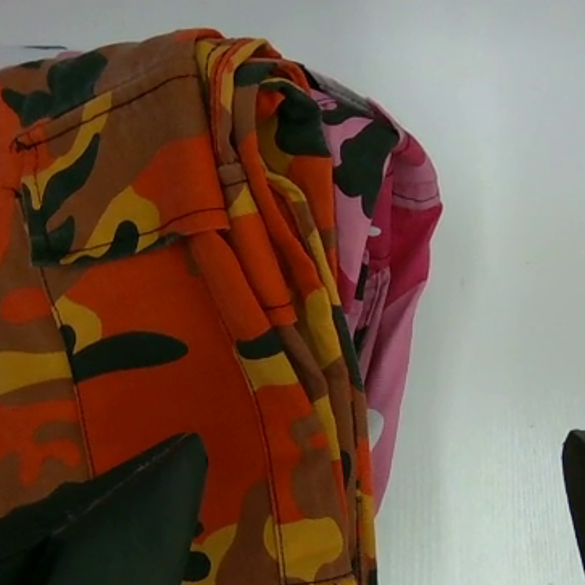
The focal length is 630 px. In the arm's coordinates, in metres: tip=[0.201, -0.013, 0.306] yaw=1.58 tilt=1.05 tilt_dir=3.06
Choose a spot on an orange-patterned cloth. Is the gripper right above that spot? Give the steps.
Orange-patterned cloth: pixel (95, 239)
Going straight down, the gripper lands at: (342, 460)
Error right in the image ~ -0.102 m
Error up in the image ~ 0.089 m
Image right, in the arm's axes = (cos(yaw), sin(yaw)) = (cos(1.58), sin(1.58)) = (-0.009, 1.000)
Image up, in the arm's axes = (-sin(yaw), cos(yaw)) = (-1.000, -0.009)
Move = error right * image right + error up * image up = -0.102 * (-0.009, 1.000) + 0.089 * (-1.000, -0.009) = (-0.088, -0.103) m
Goal = tip + move = (0.201, -0.013) + (-0.088, -0.103) = (0.113, -0.116) m
Distance to move = sqrt((-0.088)**2 + (-0.103)**2) = 0.135 m
Lined up (within 0.02 m)? 0.135 >= 0.02, so no
